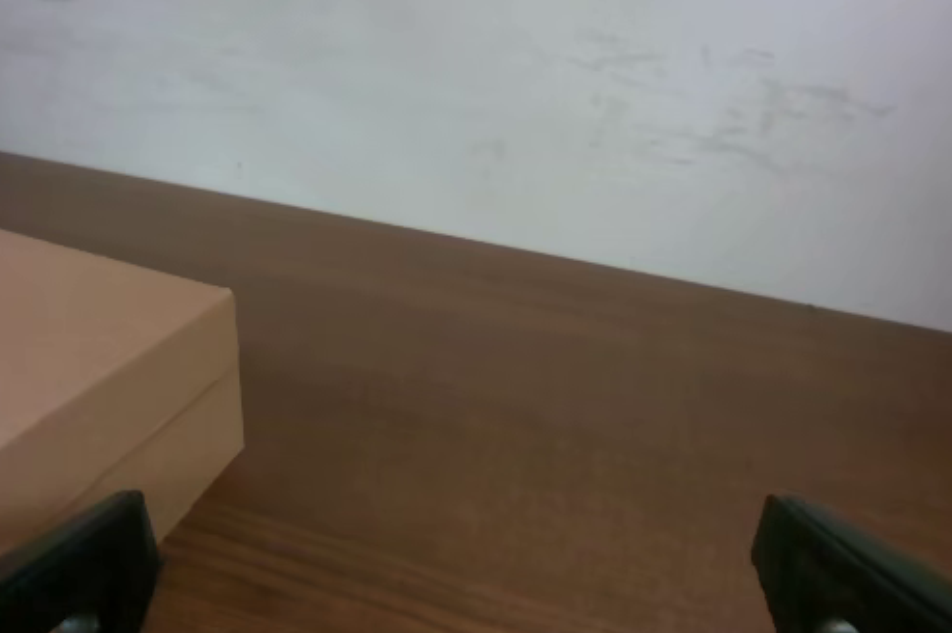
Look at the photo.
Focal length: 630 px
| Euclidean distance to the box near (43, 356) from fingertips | 207 mm |
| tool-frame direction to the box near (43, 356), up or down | down |
